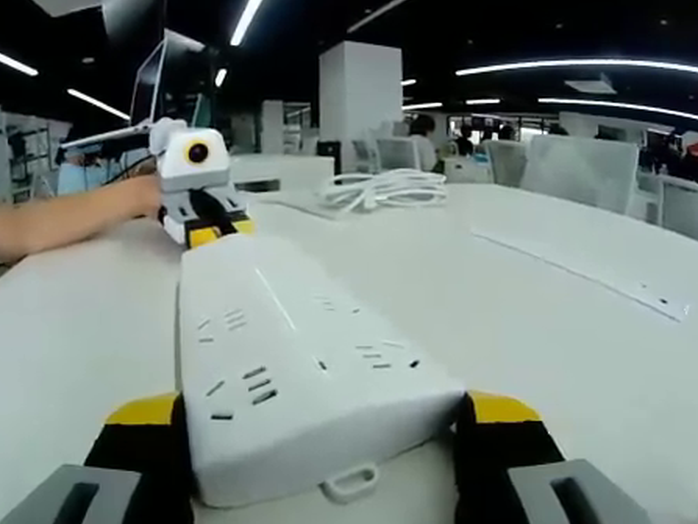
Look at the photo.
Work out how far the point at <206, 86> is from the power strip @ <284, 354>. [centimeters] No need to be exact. 188 cm.
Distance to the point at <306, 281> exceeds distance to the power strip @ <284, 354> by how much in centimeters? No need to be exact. 6 cm.
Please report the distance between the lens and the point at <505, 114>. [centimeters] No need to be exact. 493 cm.
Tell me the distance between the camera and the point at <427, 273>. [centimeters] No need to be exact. 27 cm.
